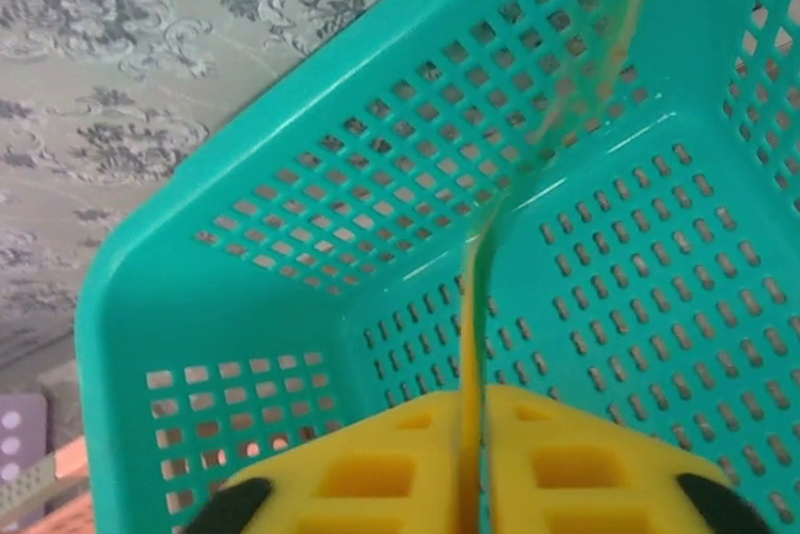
how far r the fingers from the teal basket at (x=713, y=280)
A. 26.3 cm
B. 14.6 cm

B.

